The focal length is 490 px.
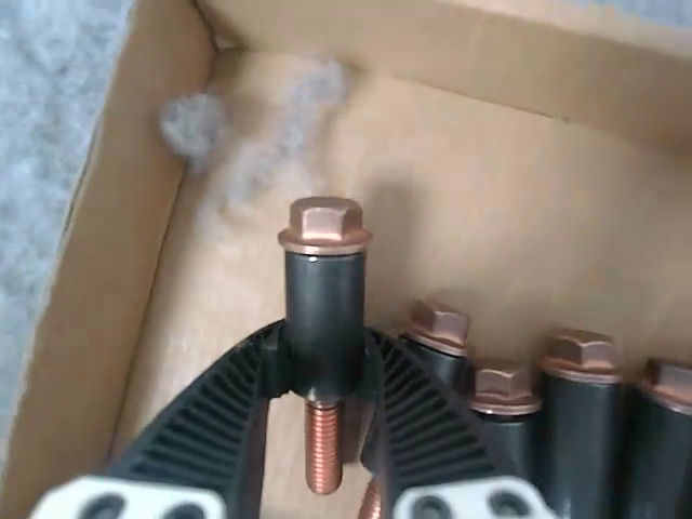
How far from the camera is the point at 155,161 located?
14.1 centimetres

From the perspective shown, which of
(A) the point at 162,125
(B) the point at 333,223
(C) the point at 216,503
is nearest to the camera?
(C) the point at 216,503

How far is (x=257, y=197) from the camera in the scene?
15.5 cm

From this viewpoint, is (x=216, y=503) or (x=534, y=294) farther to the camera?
(x=534, y=294)

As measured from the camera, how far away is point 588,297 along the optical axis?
0.480ft

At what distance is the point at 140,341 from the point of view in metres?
0.16

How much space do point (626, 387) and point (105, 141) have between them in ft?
0.50

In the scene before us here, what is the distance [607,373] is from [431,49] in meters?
0.10

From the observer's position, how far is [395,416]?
3.76 inches

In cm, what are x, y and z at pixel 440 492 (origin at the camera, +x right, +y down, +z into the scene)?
(1.3, 3.6, 7.7)

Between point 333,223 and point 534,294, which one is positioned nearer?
point 333,223

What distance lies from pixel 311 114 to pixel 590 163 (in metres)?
0.09

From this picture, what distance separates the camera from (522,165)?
15.0 cm

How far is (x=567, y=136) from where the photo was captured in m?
0.15

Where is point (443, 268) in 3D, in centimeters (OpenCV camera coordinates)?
(2.7, 0.3, 15.0)

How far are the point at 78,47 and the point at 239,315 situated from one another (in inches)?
4.24

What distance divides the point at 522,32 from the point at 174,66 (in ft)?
0.31

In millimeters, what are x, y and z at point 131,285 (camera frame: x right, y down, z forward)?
(-68, 8, 147)

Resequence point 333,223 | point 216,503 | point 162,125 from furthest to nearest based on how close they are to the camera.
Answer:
point 162,125 → point 333,223 → point 216,503

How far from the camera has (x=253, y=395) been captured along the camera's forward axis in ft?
0.33

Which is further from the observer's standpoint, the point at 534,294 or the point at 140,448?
the point at 534,294

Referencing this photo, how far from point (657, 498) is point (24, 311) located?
0.19 m

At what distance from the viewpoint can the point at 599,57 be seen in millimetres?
120
